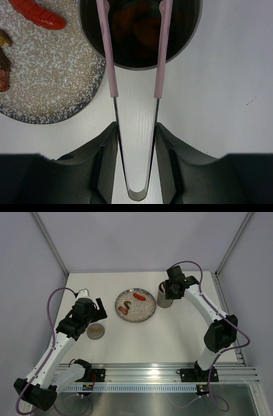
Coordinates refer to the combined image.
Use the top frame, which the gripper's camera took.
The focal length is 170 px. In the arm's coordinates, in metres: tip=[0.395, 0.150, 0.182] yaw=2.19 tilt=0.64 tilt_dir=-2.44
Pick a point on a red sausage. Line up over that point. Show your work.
Red sausage: pixel (37, 14)
Spot straight below the gripper: (142, 93)
Offset right in the picture ≈ -0.160 m
Offset up in the picture ≈ 0.129 m
Picture right, in the arm's axes = (cos(yaw), sin(yaw)) = (cos(2.19), sin(2.19)) = (-0.580, 0.814)
Picture up, in the arm's axes = (-sin(yaw), cos(yaw)) = (-0.814, -0.580)
Move = offset right · picture right + offset up · picture up = -0.160 · (-0.580, 0.814) + 0.129 · (-0.814, -0.580) = (-0.012, -0.205) m
Target = tip + move = (0.395, 0.150) + (-0.012, -0.205) = (0.383, -0.055) m
Distance to move = √((-0.012)² + (-0.205)²) = 0.205 m
Lined up to begin with (within 0.02 m)? 0.205 ≥ 0.02, so no
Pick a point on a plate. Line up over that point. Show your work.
Plate: pixel (51, 76)
Spot straight below the gripper: (142, 93)
Offset right in the picture ≈ -0.169 m
Offset up in the picture ≈ 0.032 m
Picture right, in the arm's axes = (cos(yaw), sin(yaw)) = (cos(2.19), sin(2.19)) = (-0.580, 0.814)
Picture up, in the arm's axes = (-sin(yaw), cos(yaw)) = (-0.814, -0.580)
Move = offset right · picture right + offset up · picture up = -0.169 · (-0.580, 0.814) + 0.032 · (-0.814, -0.580) = (0.072, -0.156) m
Target = tip + move = (0.395, 0.150) + (0.072, -0.156) = (0.467, -0.006) m
Distance to move = √(0.072² + (-0.156)²) = 0.172 m
Lined up to begin with (within 0.02 m)? 0.172 ≥ 0.02, so no
